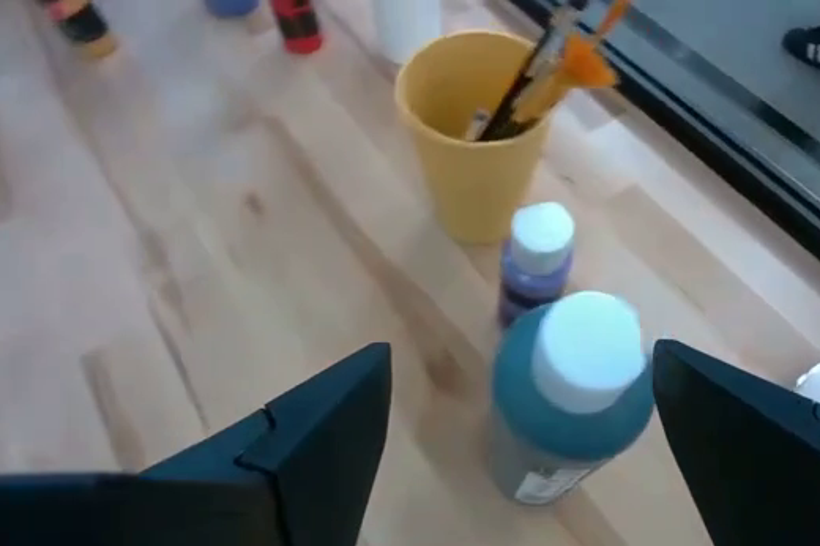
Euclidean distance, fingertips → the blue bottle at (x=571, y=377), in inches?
approx. 0.7 inches
